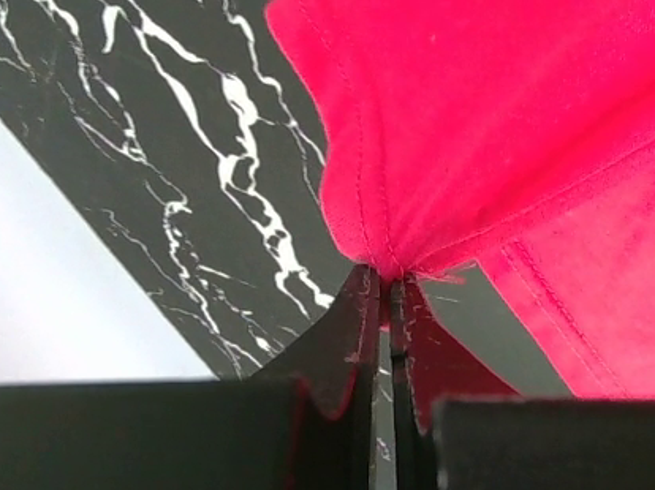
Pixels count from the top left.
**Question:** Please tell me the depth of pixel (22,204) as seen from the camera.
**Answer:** 36.1 centimetres

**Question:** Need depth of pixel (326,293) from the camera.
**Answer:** 27.7 centimetres

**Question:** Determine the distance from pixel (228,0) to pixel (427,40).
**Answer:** 8.6 centimetres

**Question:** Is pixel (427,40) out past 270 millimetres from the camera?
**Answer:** No

